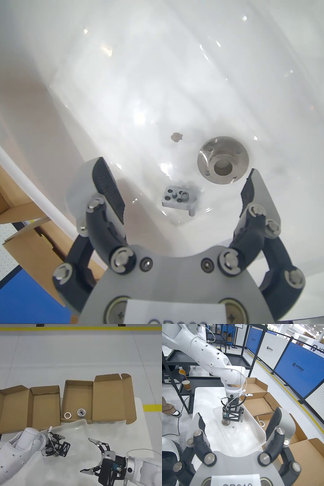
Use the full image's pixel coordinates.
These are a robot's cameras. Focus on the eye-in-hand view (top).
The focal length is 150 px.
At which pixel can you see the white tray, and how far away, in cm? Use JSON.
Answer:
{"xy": [160, 77], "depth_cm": 14.9}

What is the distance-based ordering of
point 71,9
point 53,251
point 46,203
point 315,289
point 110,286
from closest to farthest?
point 110,286 → point 46,203 → point 71,9 → point 315,289 → point 53,251

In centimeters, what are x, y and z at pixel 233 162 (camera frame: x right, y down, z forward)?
(7.2, 0.1, 14.3)

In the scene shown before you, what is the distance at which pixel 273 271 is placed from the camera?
0.064m

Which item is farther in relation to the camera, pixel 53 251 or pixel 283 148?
pixel 53 251

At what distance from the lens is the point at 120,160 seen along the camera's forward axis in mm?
196

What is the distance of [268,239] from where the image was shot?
0.246 feet

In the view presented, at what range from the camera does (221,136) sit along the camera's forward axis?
153mm

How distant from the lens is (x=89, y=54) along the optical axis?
0.159 metres

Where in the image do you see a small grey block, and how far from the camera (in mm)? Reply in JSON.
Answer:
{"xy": [179, 199], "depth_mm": 173}

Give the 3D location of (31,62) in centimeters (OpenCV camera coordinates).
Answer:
(-15.9, -12.2, 17.0)

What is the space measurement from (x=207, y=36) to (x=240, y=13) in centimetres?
3.2

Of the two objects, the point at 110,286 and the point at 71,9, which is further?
the point at 71,9

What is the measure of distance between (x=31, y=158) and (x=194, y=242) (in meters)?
0.225

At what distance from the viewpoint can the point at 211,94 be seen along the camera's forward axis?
14.3 centimetres

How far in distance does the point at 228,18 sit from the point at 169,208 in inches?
8.39

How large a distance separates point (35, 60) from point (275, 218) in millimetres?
287

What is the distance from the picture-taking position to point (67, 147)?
0.171m

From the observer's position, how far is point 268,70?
0.403 ft
